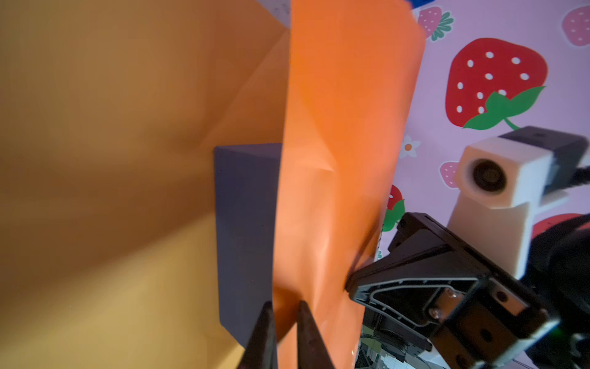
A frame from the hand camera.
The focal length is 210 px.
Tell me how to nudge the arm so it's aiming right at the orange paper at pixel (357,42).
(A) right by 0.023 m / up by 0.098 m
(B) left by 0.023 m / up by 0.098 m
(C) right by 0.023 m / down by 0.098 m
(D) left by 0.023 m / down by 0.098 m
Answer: A
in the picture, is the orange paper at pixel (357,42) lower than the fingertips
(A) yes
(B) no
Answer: B
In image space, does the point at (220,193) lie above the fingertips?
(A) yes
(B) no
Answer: A
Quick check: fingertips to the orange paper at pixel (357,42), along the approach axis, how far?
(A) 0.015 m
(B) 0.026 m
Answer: A
